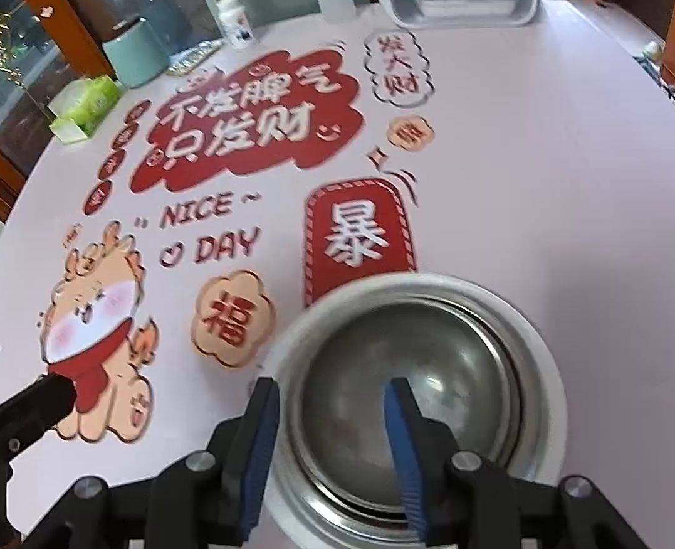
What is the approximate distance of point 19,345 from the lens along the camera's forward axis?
15.07 inches

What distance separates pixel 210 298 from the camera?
348mm

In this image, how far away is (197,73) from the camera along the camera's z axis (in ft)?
1.941

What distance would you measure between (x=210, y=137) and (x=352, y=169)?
22.0cm

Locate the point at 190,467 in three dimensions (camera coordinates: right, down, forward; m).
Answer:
(-0.033, 0.043, 0.073)

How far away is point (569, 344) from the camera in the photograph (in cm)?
25.8

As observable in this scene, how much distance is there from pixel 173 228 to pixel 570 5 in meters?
0.813

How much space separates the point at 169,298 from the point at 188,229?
0.084 m

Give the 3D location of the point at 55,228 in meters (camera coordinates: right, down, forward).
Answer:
(-0.438, -0.076, 0.476)

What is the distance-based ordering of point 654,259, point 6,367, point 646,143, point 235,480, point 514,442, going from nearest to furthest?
1. point 235,480
2. point 514,442
3. point 654,259
4. point 646,143
5. point 6,367

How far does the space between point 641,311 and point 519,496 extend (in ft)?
0.943

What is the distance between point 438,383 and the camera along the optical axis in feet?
0.625

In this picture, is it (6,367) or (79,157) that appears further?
(79,157)

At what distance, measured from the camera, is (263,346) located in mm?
313

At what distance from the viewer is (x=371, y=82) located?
46.1cm

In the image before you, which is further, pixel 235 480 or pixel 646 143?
pixel 646 143

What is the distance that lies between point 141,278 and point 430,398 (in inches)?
13.04

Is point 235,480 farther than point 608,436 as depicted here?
No

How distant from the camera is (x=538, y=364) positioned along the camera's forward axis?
24.1 cm

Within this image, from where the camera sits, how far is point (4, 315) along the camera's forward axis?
420 mm

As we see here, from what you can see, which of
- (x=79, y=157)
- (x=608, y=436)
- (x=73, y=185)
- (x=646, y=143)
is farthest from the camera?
(x=79, y=157)

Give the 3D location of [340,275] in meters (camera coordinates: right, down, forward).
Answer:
(0.002, 0.001, 0.331)

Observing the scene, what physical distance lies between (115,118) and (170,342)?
52.2 centimetres
